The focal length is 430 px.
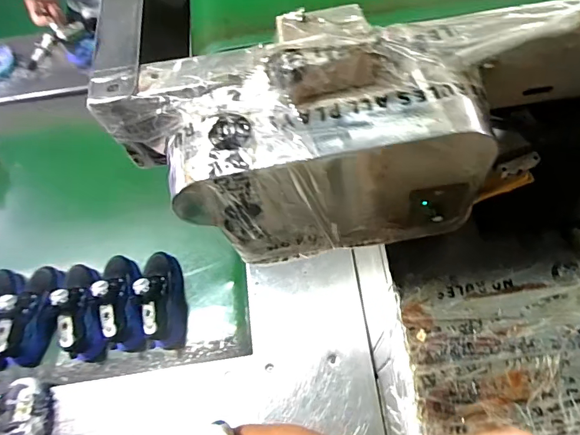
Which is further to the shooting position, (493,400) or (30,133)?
(30,133)

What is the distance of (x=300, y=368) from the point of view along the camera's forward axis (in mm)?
872

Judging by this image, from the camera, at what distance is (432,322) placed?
18.76 inches

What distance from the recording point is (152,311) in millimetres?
899

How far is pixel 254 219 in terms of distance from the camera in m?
0.406

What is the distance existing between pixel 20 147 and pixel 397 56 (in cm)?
113.9

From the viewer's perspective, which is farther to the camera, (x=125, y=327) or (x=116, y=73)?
(x=125, y=327)

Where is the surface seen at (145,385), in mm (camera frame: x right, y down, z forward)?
(-303, 355, 911)

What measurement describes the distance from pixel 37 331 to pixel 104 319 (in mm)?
181

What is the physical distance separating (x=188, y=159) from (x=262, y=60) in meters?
0.102

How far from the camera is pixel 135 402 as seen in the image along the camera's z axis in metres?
0.896

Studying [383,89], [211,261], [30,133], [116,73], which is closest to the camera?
[383,89]

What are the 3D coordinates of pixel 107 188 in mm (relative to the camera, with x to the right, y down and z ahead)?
(-563, -89, 1382)

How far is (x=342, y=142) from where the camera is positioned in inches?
12.73

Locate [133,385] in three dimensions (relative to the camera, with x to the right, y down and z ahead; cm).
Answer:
(-32.9, 35.7, 91.5)

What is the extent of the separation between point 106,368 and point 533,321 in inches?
33.73

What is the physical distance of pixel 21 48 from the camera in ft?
4.188

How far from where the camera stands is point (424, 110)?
325mm

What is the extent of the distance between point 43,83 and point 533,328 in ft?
4.570

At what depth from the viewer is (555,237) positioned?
507 millimetres

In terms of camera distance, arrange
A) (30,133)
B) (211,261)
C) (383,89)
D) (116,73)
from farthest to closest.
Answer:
(30,133) > (211,261) > (116,73) > (383,89)

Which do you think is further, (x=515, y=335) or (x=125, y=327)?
(x=125, y=327)

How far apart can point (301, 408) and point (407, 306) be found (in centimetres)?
45.9
